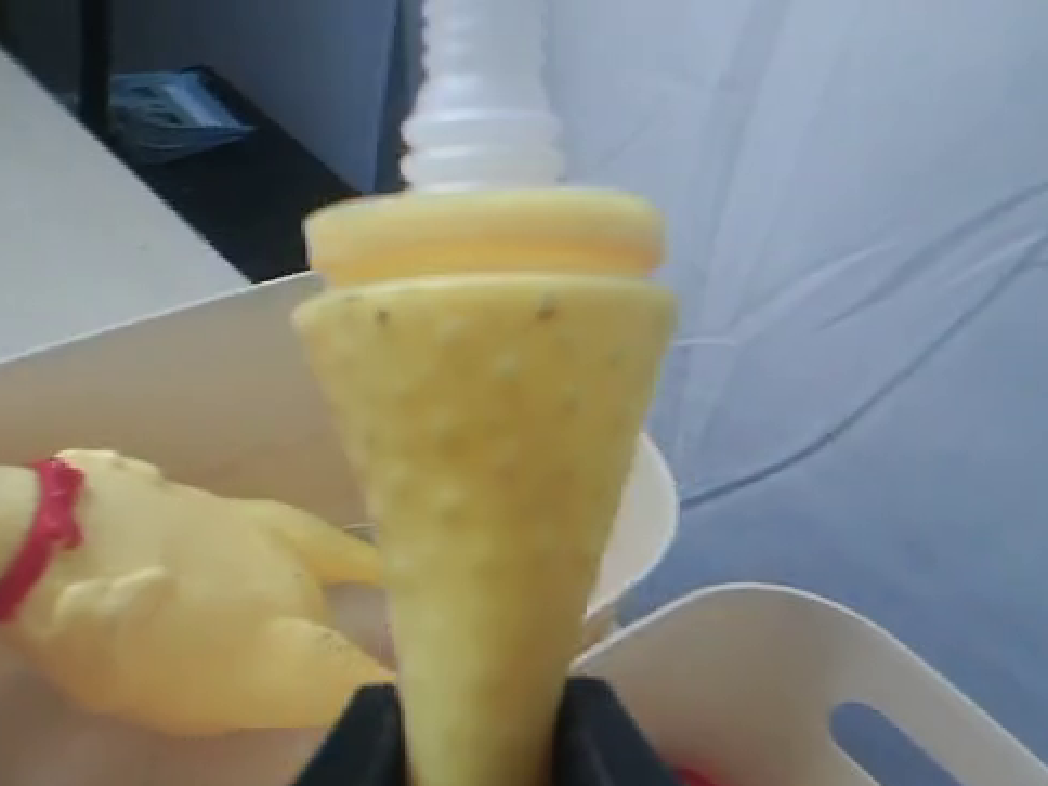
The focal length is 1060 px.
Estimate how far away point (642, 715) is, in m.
0.352
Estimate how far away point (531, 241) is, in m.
0.092
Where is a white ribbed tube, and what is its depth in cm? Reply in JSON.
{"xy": [479, 128], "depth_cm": 9.7}
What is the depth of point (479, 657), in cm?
9.8
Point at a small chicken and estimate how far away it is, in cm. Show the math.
Position in the image: (167, 600)
Edges: (47, 674), (115, 453)
Apparent size = √((115 − 47)² + (674 − 453)²) = 231 px
Real size ≈ 7.2 cm
Distance = focal length × real size / apparent size = 1060 × 7.2 / 231 = 33.0 cm
